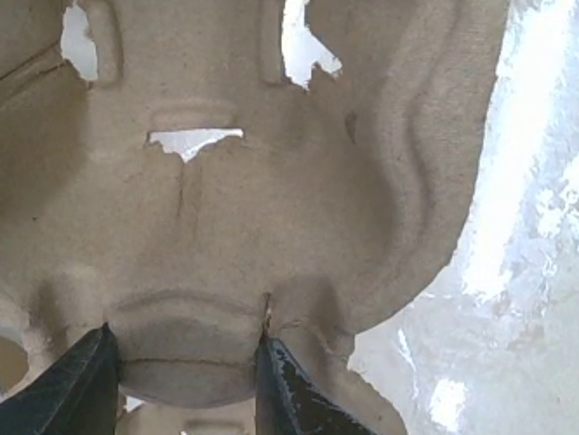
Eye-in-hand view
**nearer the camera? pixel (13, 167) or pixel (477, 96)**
Pixel (477, 96)

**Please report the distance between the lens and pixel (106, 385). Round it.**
13 cm

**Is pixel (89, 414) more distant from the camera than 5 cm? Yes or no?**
Yes

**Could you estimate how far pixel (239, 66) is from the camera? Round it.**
14 cm

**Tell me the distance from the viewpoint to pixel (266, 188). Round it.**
14 cm

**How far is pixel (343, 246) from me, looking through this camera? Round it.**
13 cm

